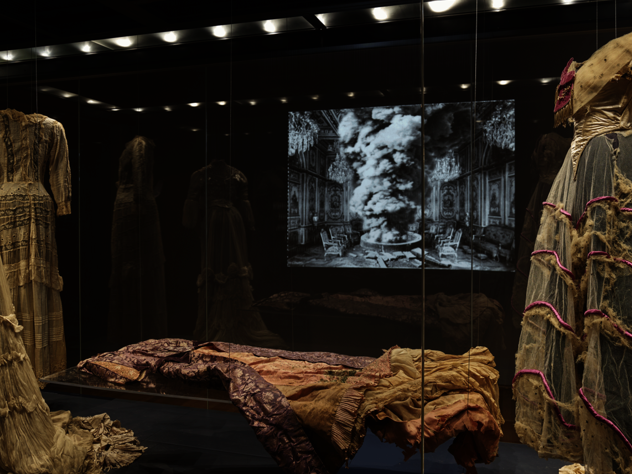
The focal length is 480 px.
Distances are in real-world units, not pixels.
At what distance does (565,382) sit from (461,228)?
61 cm

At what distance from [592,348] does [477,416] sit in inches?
20.2

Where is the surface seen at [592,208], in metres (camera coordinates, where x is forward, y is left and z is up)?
(1.26, -0.75, 0.08)

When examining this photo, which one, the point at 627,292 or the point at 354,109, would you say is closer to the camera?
the point at 627,292

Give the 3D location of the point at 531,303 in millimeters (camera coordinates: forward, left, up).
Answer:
(1387, -635, -195)

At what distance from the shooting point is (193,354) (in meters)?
1.86

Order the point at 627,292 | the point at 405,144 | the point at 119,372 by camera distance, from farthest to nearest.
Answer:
the point at 119,372 → the point at 405,144 → the point at 627,292

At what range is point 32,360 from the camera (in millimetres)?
2210

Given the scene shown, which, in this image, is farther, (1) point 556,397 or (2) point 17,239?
(2) point 17,239

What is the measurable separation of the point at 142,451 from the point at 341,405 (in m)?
1.04

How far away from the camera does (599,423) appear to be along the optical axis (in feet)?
4.08

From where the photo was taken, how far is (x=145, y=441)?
2.22m

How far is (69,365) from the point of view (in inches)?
80.7

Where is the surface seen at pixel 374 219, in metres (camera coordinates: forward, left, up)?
(1.57, -0.20, 0.06)

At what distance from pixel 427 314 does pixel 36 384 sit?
1.73 meters

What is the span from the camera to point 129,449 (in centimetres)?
220

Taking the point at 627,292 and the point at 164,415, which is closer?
the point at 627,292

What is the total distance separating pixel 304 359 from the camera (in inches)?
71.1

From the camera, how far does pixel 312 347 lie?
5.73ft

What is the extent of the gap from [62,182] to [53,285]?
44 centimetres

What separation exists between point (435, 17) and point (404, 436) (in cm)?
143

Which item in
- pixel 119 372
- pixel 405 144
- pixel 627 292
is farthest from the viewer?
pixel 119 372

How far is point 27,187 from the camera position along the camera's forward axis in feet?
7.24
